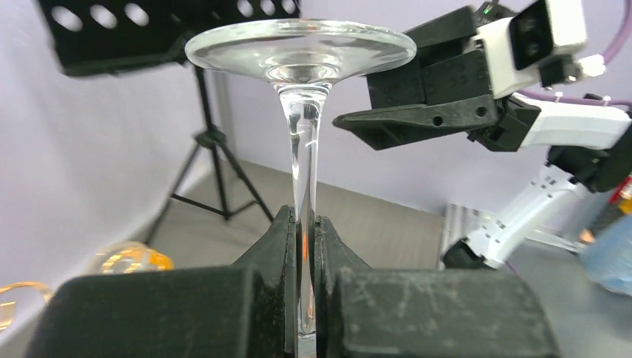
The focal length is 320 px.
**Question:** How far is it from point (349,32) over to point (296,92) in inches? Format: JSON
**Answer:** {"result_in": 1.0}

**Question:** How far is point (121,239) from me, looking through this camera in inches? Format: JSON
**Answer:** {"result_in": 31.2}

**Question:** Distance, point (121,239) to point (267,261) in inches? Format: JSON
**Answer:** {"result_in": 33.7}

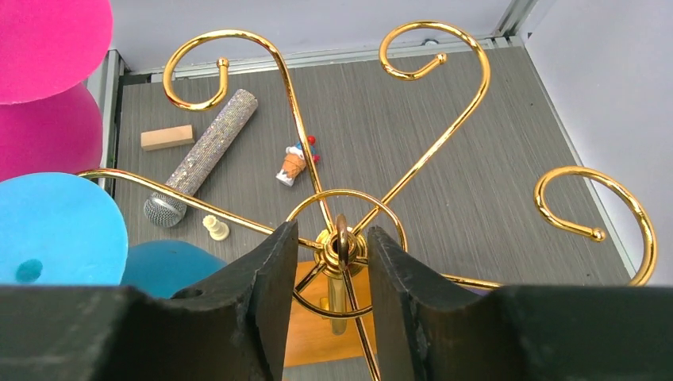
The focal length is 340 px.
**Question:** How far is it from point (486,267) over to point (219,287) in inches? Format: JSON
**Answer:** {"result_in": 18.4}

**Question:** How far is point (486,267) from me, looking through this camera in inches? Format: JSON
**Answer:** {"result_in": 18.6}

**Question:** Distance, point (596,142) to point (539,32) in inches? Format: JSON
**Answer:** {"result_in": 9.0}

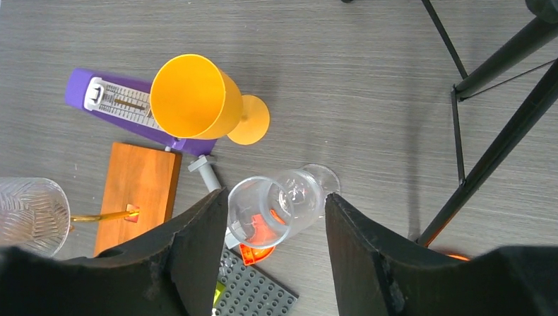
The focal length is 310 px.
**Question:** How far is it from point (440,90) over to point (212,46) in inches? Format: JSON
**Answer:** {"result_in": 13.3}

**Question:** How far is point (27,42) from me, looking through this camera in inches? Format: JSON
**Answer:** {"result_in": 23.0}

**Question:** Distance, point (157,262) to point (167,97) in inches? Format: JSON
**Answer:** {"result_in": 11.5}

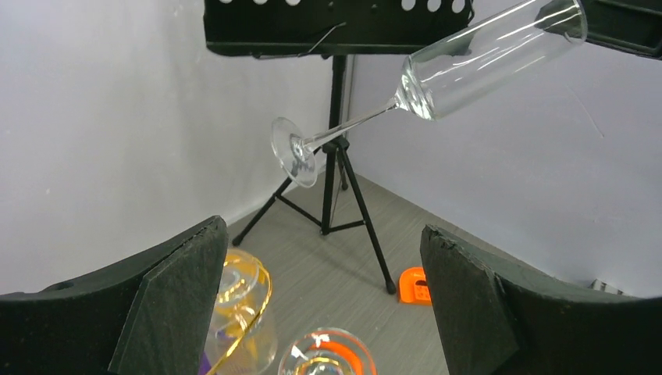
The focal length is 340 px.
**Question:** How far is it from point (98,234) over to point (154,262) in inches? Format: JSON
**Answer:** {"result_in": 24.7}

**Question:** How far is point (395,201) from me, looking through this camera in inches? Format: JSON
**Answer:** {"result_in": 36.3}

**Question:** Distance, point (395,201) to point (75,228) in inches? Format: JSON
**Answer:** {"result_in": 27.8}

